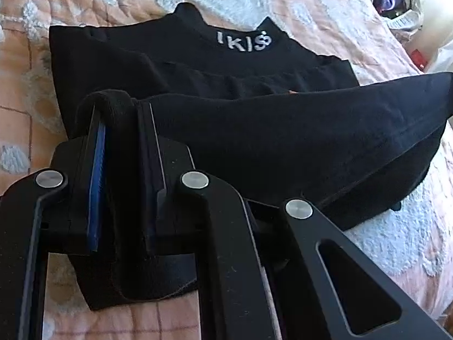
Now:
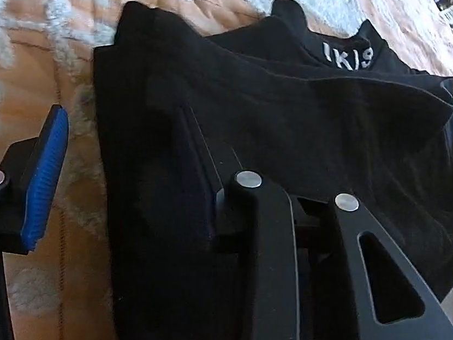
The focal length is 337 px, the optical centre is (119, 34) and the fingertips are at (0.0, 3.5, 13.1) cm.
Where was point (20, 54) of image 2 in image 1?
[8, 35]
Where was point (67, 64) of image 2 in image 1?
[35, 40]
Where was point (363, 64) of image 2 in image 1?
[256, 47]
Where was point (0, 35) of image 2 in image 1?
out of view
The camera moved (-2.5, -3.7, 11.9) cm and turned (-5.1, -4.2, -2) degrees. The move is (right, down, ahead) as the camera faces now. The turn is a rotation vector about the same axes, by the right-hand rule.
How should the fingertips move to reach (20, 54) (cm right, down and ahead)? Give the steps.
Same point in image 1: (8, 35)
Lens distortion: small
Without the rotation = (8, 35) rotated by (5.1, 4.2, 2) degrees = (35, 2)
Shift in y = 2 - 54 = -52 px
Pixels from centre = 2 - 34 = -32 px
Depth = (focal length * move down - pixels from centre * move ahead) / shift = (337 * (-3.7) - (-32) * 11.9) / (-52) = (-1246.9 - (-380.8)) / (-52) = -866.1 / (-52) = 16.7 cm
Right of the camera ~ -5.1 cm
Down from the camera ~ 1.0 cm
From the fingertips = (right, down, depth) - fingertips = (-5.1, 1.0, 16.7) - (0.0, 3.5, 13.1) = (-5.1, -2.5, 3.6) cm
If I closed now, would that point be between the fingertips? no
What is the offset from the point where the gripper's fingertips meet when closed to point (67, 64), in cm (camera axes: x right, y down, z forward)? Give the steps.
Same point in image 1: (35, 40)
Lens distortion: small
Without the rotation = (35, 40) rotated by (5.1, 4.2, 2) degrees = (61, 8)
Shift in y = 8 - 64 = -56 px
Pixels from centre = 8 - 34 = -26 px
Depth = (focal length * move down - pixels from centre * move ahead) / shift = (337 * (-3.7) - (-26) * 11.9) / (-56) = (-1246.9 - (-309.4)) / (-56) = -937.5 / (-56) = 16.7 cm
Right of the camera = (x - centre x) * depth / focal length = (67 - 119) * 16.7 / 337 = -2.6 cm
Down from the camera = (y - centre y) * depth / focal length = (64 - 34) * 16.7 / 337 = 1.5 cm
From the fingertips = (right, down, depth) - fingertips = (-2.6, 1.5, 16.7) - (0.0, 3.5, 13.1) = (-2.6, -2.0, 3.6) cm
If I closed now, would that point be between the fingertips? no
